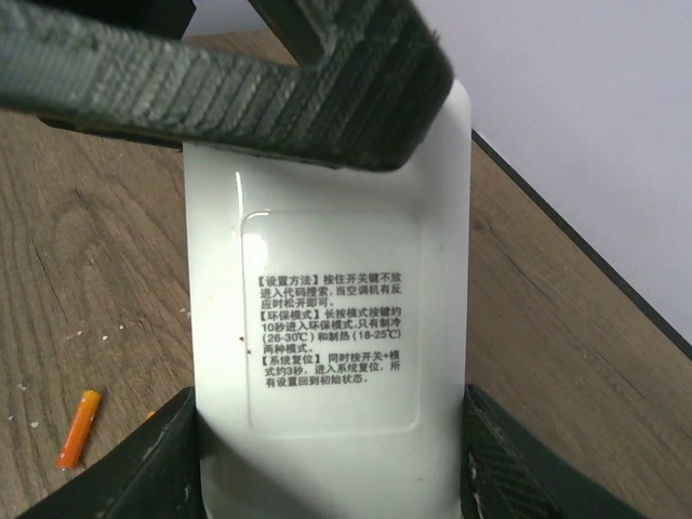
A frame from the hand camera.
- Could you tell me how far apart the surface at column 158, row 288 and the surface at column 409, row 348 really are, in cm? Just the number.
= 27.9
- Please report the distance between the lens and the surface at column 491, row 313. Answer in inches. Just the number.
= 14.6
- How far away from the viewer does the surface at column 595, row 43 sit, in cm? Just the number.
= 40.3
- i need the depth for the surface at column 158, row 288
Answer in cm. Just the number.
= 31.4
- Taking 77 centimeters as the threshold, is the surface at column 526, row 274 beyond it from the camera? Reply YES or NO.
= NO.
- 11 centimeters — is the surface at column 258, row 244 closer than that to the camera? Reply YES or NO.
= YES.
